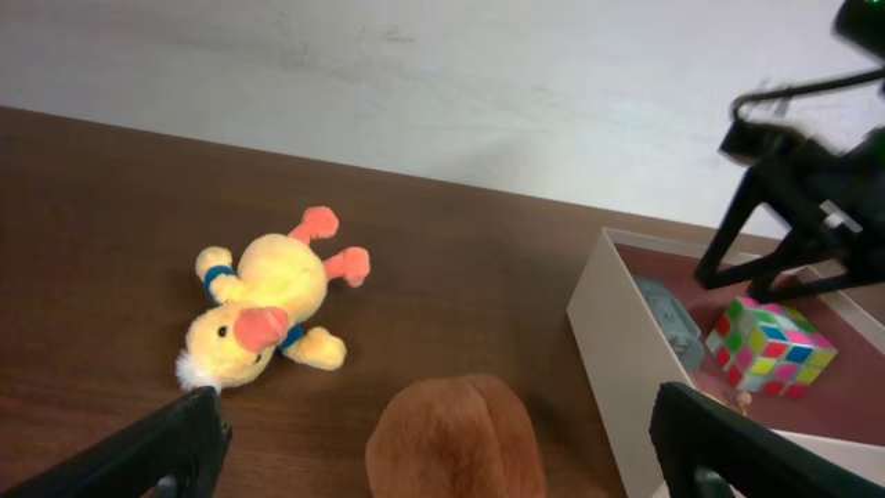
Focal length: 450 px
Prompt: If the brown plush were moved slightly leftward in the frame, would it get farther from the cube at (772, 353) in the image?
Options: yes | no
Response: yes

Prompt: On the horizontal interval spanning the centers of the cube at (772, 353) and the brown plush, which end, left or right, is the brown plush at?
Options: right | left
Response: left

